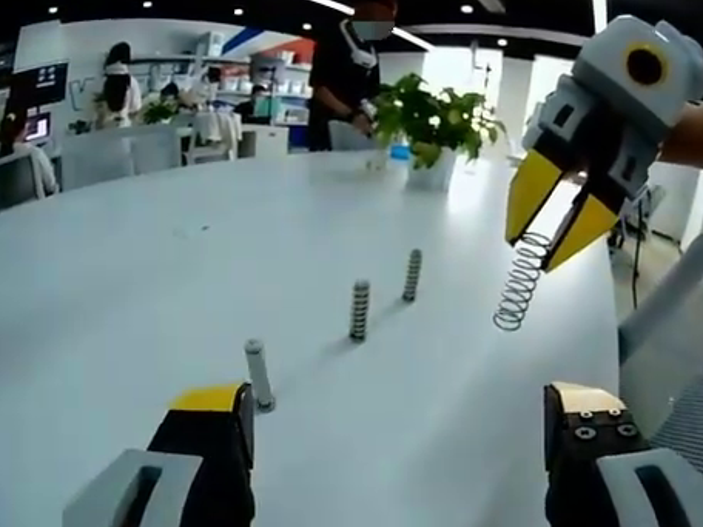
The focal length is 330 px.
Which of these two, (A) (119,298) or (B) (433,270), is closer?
(A) (119,298)

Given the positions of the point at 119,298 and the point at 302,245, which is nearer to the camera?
the point at 119,298

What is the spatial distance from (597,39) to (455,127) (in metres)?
0.695

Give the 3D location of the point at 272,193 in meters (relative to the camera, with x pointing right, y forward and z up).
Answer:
(-0.191, 0.748, 0.164)

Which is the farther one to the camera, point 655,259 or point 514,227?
point 655,259

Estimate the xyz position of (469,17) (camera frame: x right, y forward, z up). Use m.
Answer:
(1.473, 3.185, 3.244)

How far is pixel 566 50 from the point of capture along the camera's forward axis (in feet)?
9.155

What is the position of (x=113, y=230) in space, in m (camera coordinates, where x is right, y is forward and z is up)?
(-0.435, 0.473, 0.052)

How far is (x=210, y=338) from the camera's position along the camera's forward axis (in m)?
0.274

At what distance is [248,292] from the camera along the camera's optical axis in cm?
35.2

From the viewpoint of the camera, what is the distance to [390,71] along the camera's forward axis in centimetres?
467.7

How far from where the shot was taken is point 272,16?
3.899 meters

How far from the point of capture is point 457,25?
3345 millimetres

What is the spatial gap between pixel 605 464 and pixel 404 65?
556.7 centimetres

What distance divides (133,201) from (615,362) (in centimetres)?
92.3

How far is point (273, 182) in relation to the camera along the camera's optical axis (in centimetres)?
84.7

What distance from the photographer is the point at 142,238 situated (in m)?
0.456

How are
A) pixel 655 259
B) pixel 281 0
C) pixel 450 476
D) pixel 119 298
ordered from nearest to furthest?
pixel 450 476, pixel 119 298, pixel 655 259, pixel 281 0

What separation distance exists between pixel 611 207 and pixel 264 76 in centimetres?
429.1

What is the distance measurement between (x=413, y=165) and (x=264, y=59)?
362.8cm

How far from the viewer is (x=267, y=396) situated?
21.0cm

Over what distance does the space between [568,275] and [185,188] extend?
2.835ft

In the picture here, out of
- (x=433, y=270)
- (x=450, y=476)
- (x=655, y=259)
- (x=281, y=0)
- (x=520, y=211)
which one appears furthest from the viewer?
(x=281, y=0)
